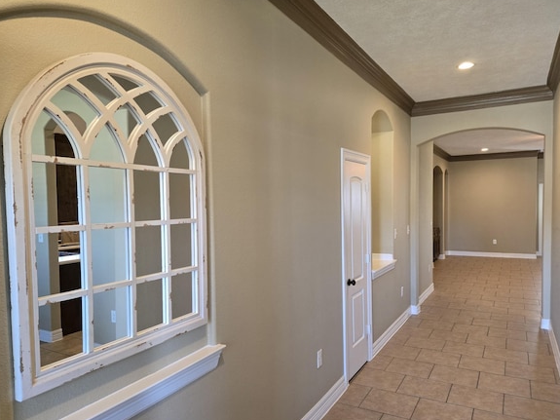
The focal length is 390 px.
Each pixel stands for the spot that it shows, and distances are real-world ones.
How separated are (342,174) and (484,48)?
1616 mm

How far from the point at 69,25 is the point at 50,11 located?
61mm

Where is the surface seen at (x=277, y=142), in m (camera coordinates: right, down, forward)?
(-0.02, -0.39, 2.27)

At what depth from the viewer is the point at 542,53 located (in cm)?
340

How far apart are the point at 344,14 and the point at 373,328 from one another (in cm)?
286

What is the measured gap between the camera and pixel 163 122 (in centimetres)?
161

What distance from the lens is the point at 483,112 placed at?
4826mm

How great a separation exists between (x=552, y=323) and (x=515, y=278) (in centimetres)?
370

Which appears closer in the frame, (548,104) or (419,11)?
(419,11)

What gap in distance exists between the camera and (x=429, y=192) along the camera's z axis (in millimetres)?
6157

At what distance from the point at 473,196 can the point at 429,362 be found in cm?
805

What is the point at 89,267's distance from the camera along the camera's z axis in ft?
4.21

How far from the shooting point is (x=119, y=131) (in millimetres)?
1389

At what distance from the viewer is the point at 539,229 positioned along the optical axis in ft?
35.2

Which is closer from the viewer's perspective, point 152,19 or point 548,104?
point 152,19

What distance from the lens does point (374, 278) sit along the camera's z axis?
3.88m

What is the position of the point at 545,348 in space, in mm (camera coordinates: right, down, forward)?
(2778, 1445, 4054)

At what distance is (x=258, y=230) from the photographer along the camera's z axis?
6.92 feet

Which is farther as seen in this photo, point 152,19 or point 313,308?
point 313,308

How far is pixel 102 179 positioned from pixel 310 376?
6.11 ft

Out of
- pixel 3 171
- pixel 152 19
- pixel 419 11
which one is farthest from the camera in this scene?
pixel 419 11

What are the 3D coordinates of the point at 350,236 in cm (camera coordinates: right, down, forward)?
(59, 22, 330)

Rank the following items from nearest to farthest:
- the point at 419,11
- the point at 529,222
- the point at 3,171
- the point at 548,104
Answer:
the point at 3,171
the point at 419,11
the point at 548,104
the point at 529,222
